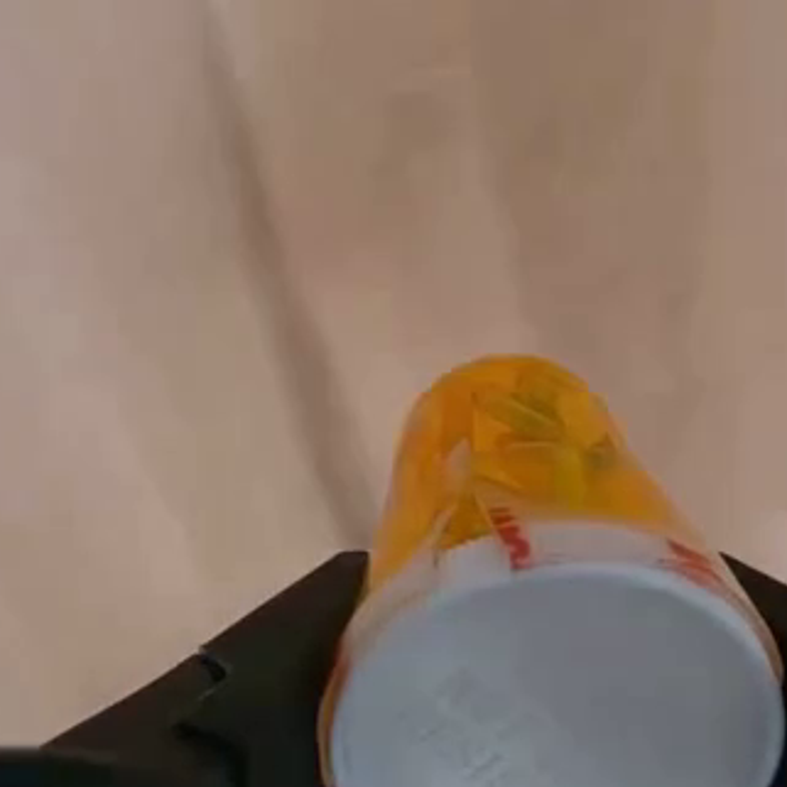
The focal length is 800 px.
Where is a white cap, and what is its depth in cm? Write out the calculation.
Location: (557, 719)
Opposite edges: (334, 723), (783, 723)
Size in pixels = 783 - 334 = 449 px
Physical size ≈ 4.1 cm
Depth = focal length * physical size / size in pixels = 800 * 4.1 / 449 = 7.3 cm
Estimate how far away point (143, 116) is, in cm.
14.9
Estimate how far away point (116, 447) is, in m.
0.179
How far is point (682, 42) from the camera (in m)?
0.155
